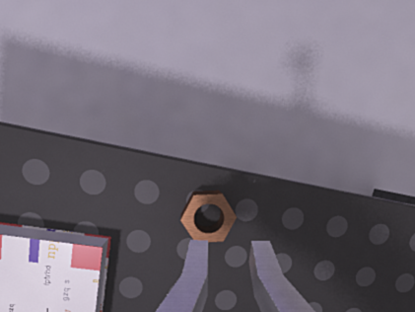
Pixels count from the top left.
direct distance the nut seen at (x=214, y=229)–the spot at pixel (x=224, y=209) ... 0.8 in
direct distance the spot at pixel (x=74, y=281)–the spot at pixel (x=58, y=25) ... 34.3 in
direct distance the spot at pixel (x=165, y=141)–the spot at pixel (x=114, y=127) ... 6.4 in
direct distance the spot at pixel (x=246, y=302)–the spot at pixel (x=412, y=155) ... 40.4 in
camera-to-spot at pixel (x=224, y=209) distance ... 8.1 in
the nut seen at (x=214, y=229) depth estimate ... 8.3 in
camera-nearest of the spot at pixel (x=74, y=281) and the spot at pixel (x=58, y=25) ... the spot at pixel (x=74, y=281)
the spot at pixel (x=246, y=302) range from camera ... 9.0 in
